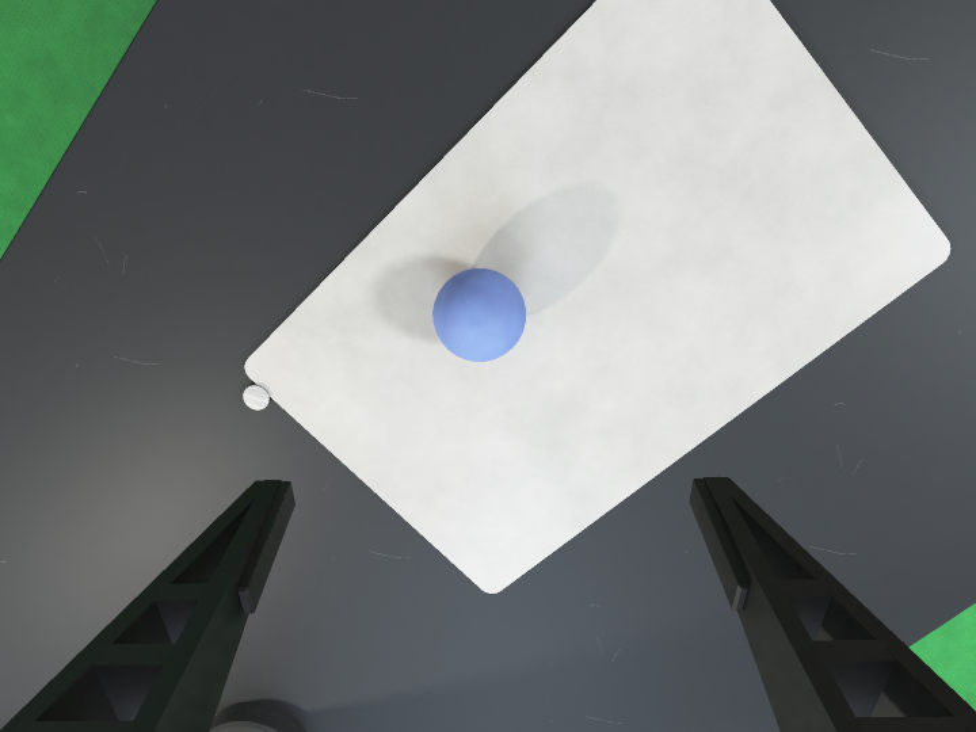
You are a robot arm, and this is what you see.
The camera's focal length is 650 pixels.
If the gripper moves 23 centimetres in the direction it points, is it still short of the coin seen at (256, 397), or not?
Yes.

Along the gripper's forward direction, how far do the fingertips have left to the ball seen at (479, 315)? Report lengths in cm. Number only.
23.6

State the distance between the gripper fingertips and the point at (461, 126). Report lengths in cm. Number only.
31.3

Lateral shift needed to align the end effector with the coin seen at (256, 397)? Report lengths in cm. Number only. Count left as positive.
16.2

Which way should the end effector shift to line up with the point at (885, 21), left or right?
right

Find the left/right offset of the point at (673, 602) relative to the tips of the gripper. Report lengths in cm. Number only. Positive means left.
-13.9

